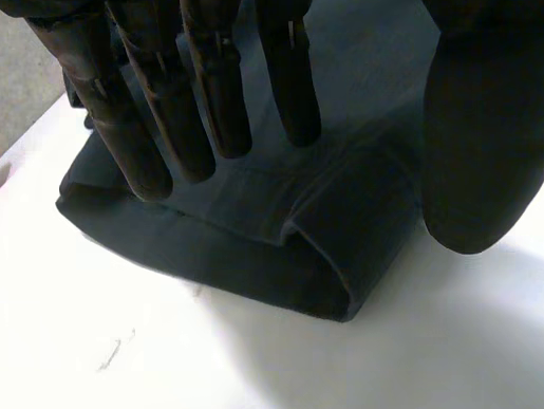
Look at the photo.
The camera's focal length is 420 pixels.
The point at (96, 408) lies at roughly 182 mm from the camera.
Looking at the point at (116, 268) and the point at (92, 380), the one further back is the point at (116, 268).
The camera sees the point at (21, 76) at a depth of 628 mm.
The distance between the lens and the point at (86, 332) is 215 mm.
